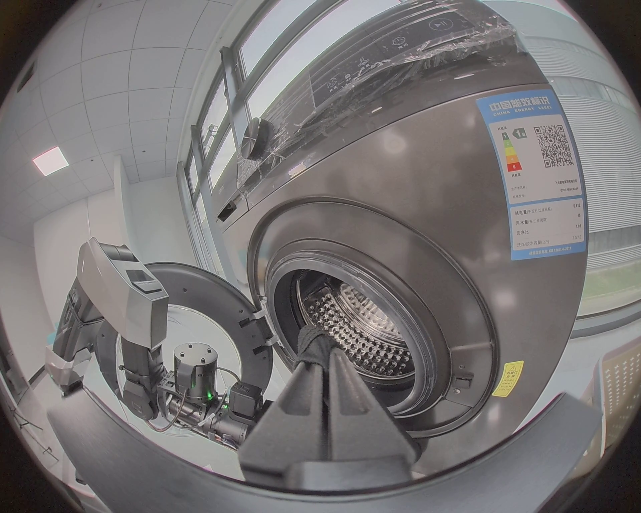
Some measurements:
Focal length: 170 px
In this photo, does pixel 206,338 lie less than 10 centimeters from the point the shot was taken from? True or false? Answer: false
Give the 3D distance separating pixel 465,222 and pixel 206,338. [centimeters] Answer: 45.1 centimeters
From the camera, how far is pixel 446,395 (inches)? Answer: 5.7 inches
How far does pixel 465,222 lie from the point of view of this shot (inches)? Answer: 3.9 inches
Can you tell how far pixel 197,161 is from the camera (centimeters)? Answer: 216.7 centimeters
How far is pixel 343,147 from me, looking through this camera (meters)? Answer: 0.138 meters
